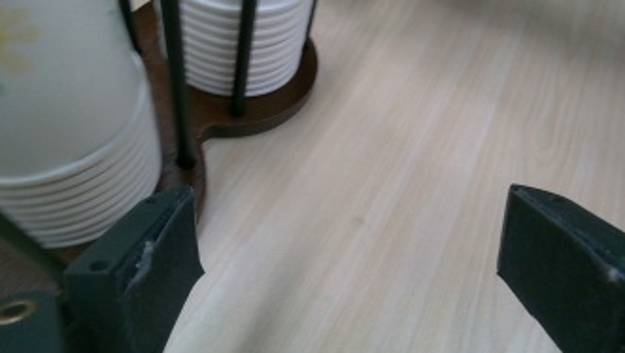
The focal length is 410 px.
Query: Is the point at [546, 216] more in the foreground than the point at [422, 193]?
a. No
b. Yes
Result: b
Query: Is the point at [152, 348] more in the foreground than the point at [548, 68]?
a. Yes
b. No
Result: a
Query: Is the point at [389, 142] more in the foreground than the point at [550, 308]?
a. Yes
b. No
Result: b
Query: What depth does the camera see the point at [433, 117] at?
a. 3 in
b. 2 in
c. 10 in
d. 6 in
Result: c
